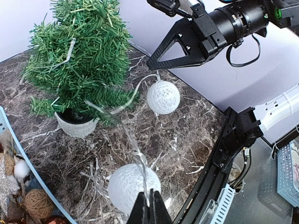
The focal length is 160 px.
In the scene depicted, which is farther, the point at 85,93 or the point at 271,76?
the point at 271,76

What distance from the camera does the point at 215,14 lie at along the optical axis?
0.580ft

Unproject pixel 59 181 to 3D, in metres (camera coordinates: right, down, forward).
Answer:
(-0.172, 0.137, 0.269)

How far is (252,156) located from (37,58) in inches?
25.66

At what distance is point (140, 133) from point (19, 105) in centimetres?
33.2

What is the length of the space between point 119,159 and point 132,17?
63.8 centimetres

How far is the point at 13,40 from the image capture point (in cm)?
40.4

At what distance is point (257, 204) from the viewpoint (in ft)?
1.174

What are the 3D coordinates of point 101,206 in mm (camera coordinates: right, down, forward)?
(-85, 183, 267)

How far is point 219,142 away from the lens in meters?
0.467

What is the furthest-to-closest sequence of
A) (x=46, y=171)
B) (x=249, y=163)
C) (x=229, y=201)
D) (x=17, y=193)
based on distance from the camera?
(x=249, y=163) → (x=229, y=201) → (x=46, y=171) → (x=17, y=193)

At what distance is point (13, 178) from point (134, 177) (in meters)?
0.244

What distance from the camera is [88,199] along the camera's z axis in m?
0.268

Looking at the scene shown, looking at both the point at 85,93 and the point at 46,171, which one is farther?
the point at 46,171

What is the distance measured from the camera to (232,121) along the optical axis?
55.8 centimetres

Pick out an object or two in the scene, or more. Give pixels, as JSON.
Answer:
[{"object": "clear light-string wire", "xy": [136, 89]}]

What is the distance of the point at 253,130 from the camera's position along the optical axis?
339 mm

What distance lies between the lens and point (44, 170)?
0.269 metres
